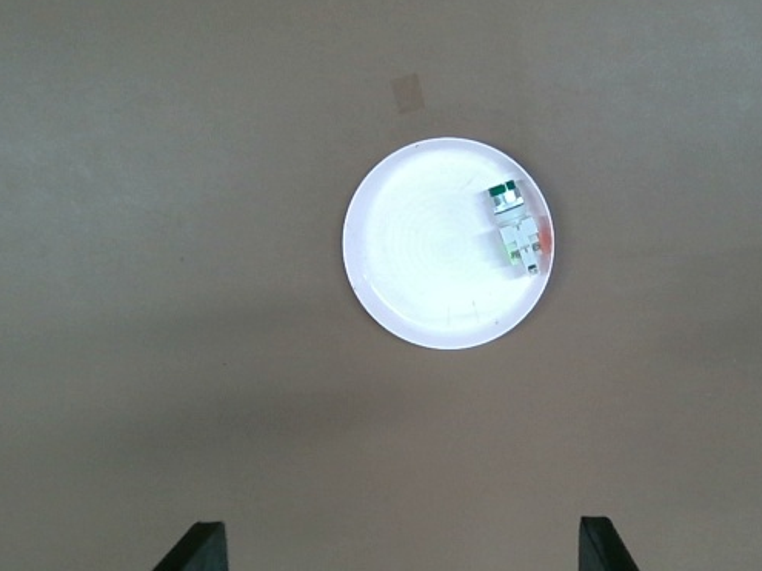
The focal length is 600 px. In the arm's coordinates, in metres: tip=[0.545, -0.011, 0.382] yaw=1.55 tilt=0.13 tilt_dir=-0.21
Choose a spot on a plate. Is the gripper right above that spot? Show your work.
Plate: at (431, 273)
Spot straight below the gripper: (444, 284)
Offset right in the picture: about -0.011 m
Offset up in the picture: about 0.011 m
Picture right, in the arm's axes = (cos(yaw), sin(yaw)) = (cos(1.55), sin(1.55)) = (0.021, 1.000)
Picture up, in the arm's axes = (-sin(yaw), cos(yaw)) = (-1.000, 0.021)
Move = offset right * picture right + offset up * picture up = -0.011 * (0.021, 1.000) + 0.011 * (-1.000, 0.021) = (-0.011, -0.011) m
Target = tip + move = (0.545, -0.011) + (-0.011, -0.011) = (0.534, -0.022) m
Length of the move = sqrt((-0.011)^2 + (-0.011)^2) = 0.016 m
Lined up (within 0.02 m)? 0.016 < 0.02, so yes
